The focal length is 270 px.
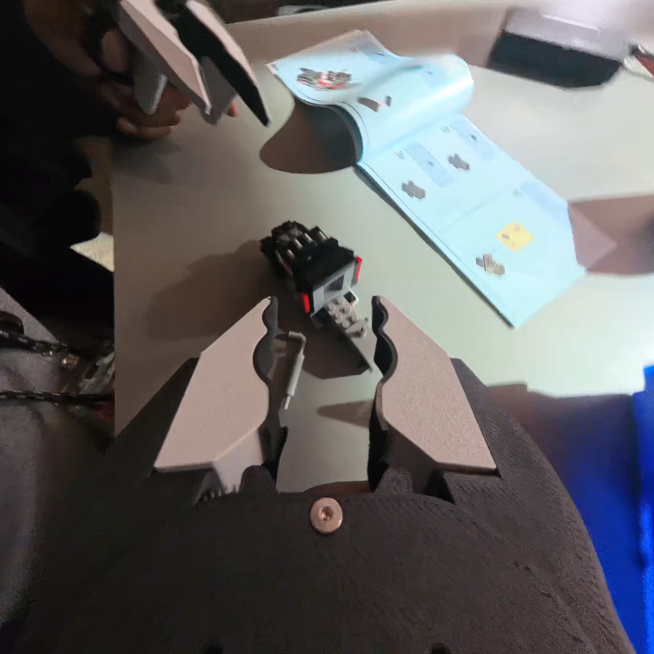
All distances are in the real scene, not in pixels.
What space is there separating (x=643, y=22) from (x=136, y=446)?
650mm

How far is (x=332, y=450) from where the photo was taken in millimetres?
180

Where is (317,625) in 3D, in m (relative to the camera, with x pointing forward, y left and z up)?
(0.039, 0.001, -0.042)

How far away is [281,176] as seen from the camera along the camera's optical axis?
25.5 cm

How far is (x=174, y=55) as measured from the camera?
16.3cm

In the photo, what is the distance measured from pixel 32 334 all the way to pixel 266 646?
26.6 centimetres

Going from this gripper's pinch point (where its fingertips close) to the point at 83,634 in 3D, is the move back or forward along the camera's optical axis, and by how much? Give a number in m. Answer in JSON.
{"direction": "back", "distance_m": 0.115}

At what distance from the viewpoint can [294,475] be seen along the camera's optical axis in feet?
0.574

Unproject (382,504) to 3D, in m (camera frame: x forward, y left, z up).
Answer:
(0.052, -0.011, -0.034)

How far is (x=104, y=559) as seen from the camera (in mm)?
47

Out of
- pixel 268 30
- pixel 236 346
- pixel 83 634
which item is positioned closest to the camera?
pixel 83 634

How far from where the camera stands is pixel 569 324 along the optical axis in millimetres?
209

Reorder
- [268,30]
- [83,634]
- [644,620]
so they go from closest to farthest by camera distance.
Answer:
[83,634], [644,620], [268,30]

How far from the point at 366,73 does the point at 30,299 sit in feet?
1.325

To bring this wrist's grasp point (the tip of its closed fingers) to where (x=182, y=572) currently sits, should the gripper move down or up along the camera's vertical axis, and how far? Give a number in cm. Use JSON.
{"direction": "down", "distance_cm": 5.3}

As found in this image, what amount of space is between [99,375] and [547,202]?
401 millimetres

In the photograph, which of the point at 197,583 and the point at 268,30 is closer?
the point at 197,583

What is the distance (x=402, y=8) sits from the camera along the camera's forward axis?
34.3 cm

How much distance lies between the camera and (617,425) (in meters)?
0.186

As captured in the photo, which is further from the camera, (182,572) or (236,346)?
(236,346)

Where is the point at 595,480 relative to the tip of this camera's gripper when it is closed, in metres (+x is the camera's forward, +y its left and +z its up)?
(0.022, -0.173, -0.113)

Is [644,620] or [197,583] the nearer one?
[197,583]

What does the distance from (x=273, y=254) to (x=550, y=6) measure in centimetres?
49.9

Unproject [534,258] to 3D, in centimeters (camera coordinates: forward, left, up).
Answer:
(22.7, -17.2, 5.7)

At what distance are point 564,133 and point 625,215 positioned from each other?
0.343 feet

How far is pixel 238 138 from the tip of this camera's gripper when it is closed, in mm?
224

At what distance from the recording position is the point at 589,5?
13.70 inches
